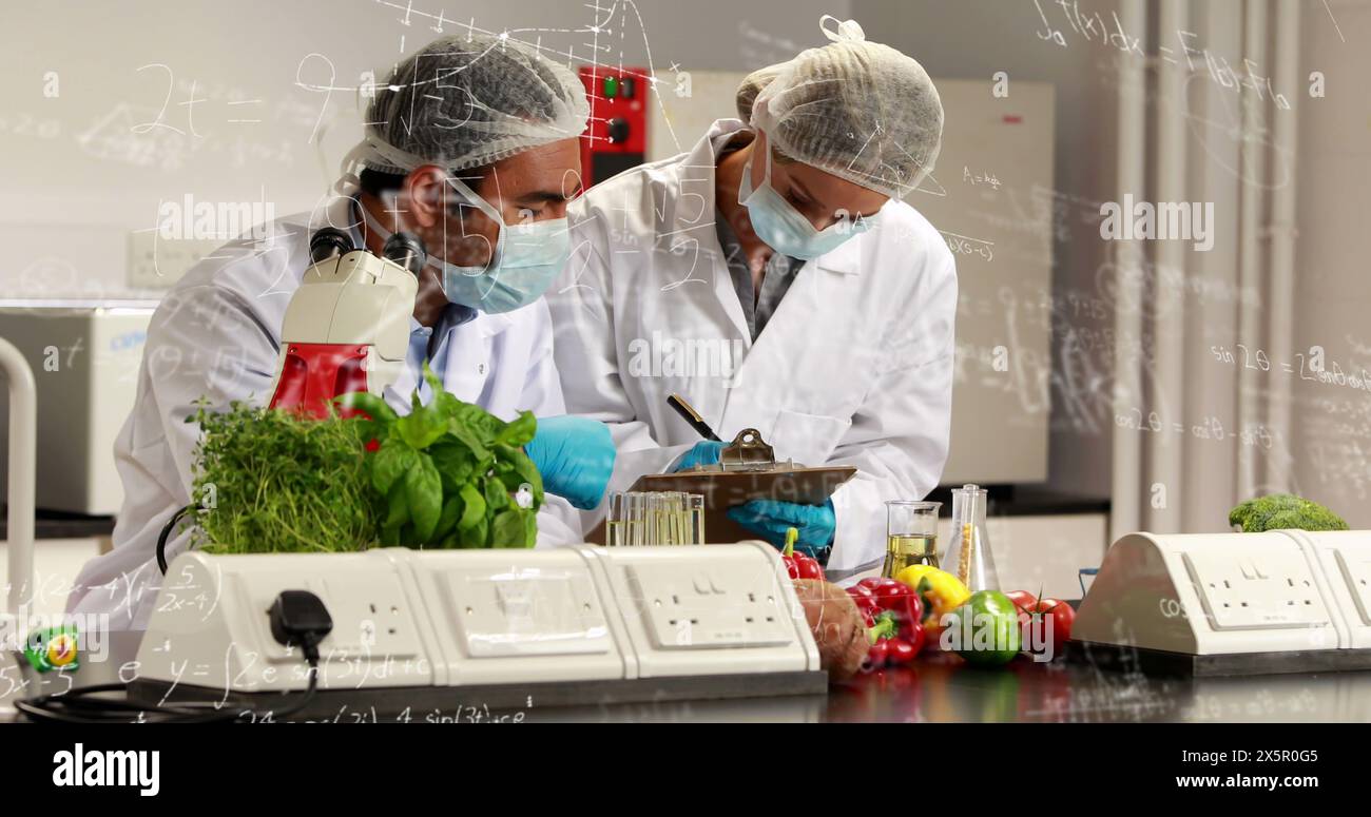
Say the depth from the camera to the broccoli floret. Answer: 7.7 ft or so.
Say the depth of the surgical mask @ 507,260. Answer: 8.5 ft or so.
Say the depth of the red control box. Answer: 11.1 ft or so.
